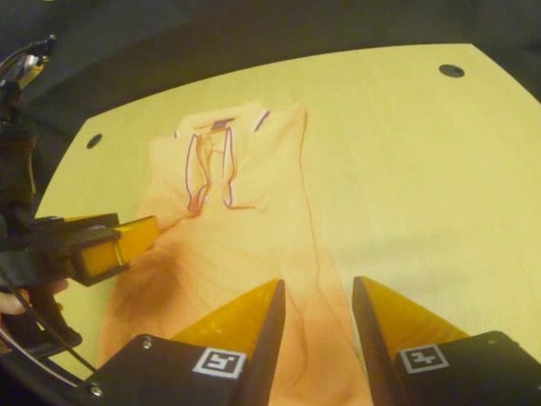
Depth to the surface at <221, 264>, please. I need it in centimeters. 29.9
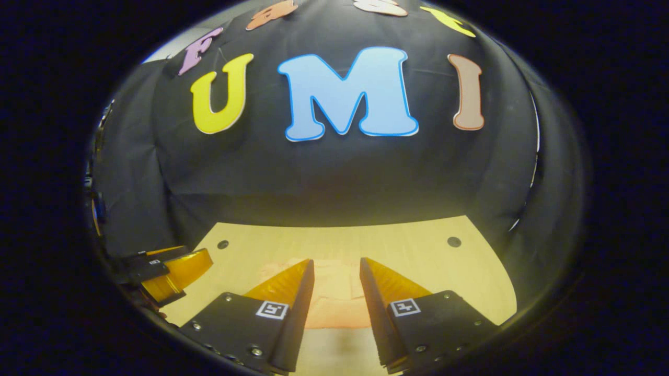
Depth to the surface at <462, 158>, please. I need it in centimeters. 52.3
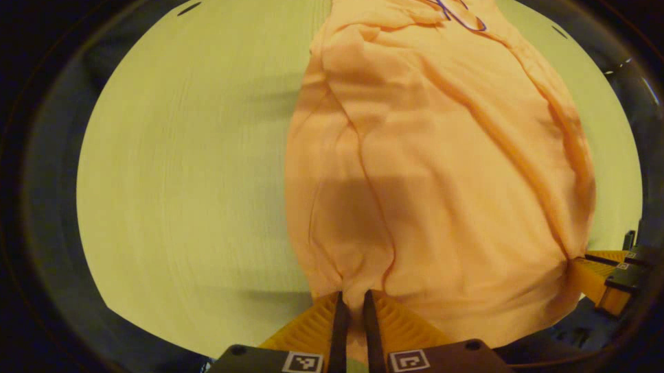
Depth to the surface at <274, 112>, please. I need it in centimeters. 14.9
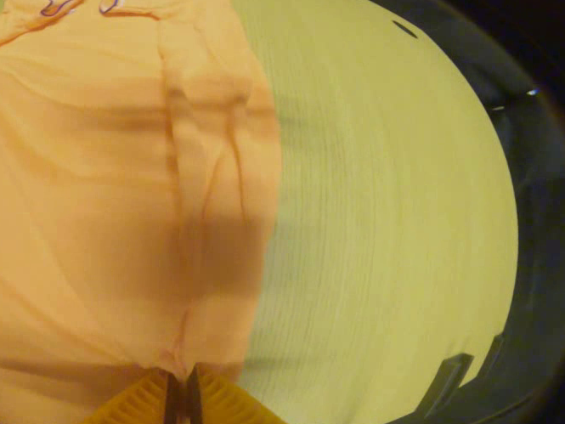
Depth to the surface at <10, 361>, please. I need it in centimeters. 6.5
